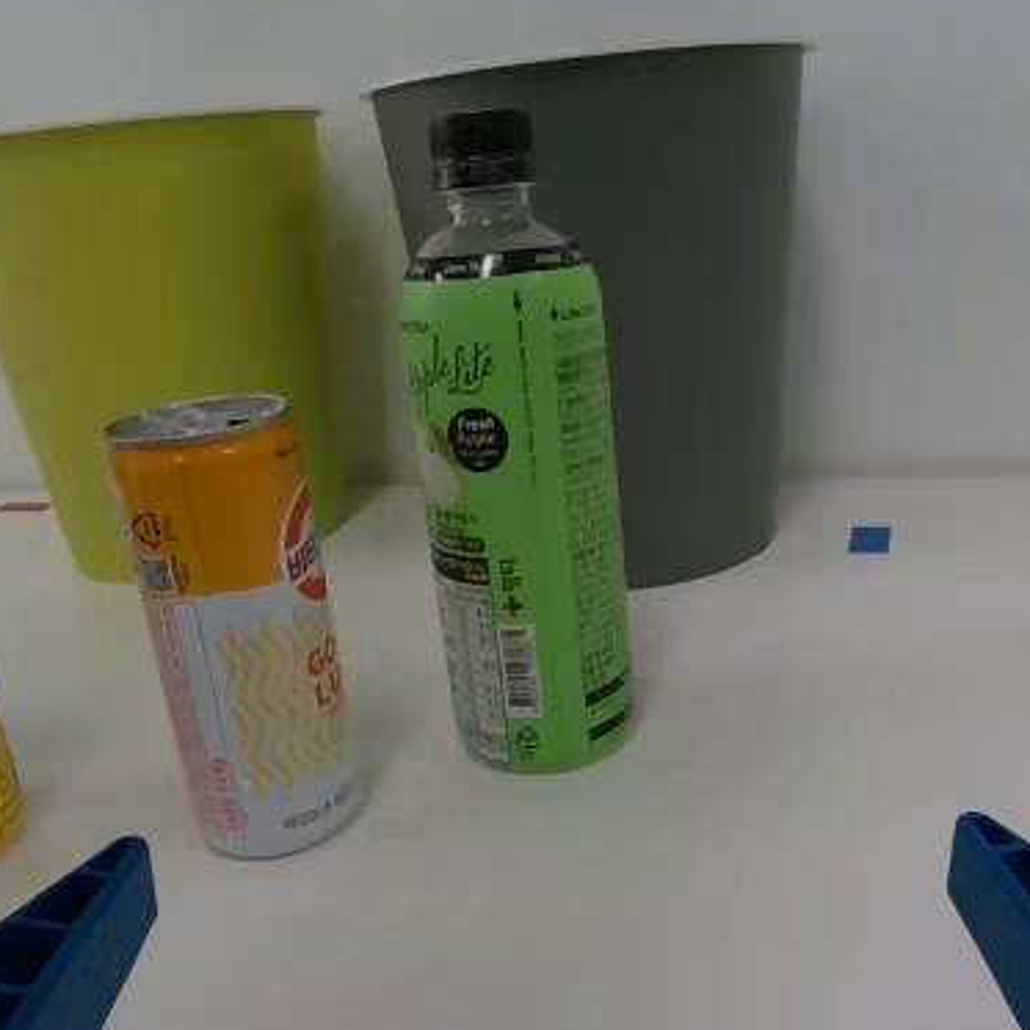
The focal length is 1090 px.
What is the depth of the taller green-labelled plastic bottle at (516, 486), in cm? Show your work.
Physical span ≈ 20.6 cm
Opposite edges: (481, 110), (544, 770)
Span in pixels = √((544 − 481)² + (770 − 110)²) = 663 px
Distance from the camera = focal length × physical span / span in pixels = 1090 × 20.6 / 663 = 33.9 cm
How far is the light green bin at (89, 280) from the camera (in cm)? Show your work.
Physical span ≈ 16.1 cm
Opposite edges: (2, 361), (321, 331)
Span in pixels = √((321 − 2)² + (361 − 331)²) = 320 px
Distance from the camera = focal length × physical span / span in pixels = 1090 × 16.1 / 320 = 54.8 cm
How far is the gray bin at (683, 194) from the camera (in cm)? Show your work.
Physical span ≈ 22.7 cm
Opposite edges: (584, 55), (643, 585)
Span in pixels = √((643 − 584)² + (585 − 55)²) = 533 px
Distance from the camera = focal length × physical span / span in pixels = 1090 × 22.7 / 533 = 46.4 cm
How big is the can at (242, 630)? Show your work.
Physical span ≈ 13.8 cm
Opposite edges: (194, 402), (289, 853)
Span in pixels = √((289 − 194)² + (853 − 402)²) = 461 px
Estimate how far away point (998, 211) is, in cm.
56.7
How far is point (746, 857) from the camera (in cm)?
31.0
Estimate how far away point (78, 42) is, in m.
0.645
